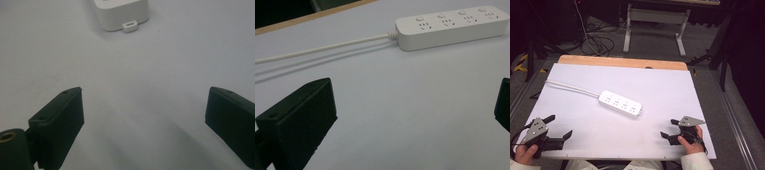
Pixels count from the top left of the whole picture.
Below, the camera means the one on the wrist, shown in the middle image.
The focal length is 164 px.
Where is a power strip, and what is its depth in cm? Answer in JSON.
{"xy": [451, 26], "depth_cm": 27.8}
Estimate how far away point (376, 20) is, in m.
0.38
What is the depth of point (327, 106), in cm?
8.1
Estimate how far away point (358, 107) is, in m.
0.20
